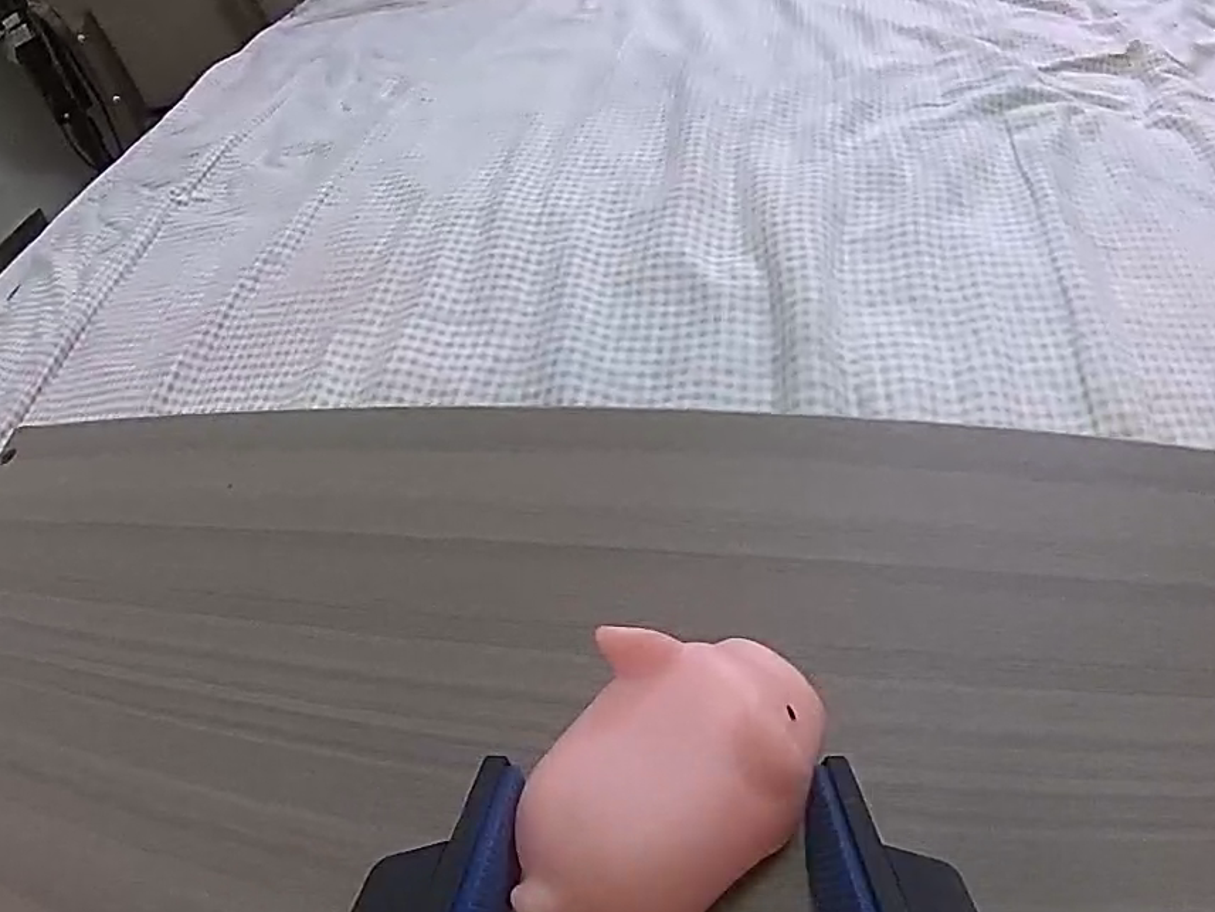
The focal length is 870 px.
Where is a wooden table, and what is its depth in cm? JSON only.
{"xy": [1082, 701], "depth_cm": 13.0}
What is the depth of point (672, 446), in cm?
17.2
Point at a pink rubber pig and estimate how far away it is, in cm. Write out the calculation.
Location: (681, 813)
Endpoints: (541, 756), (799, 829)
Apparent size = sqrt((799 - 541)^2 + (829 - 756)^2) = 268 px
Actual size ≈ 3.6 cm
Distance from the camera = focal length * actual size / apparent size = 870 * 3.6 / 268 = 11.7 cm
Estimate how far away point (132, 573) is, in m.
0.18
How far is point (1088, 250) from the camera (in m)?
0.34
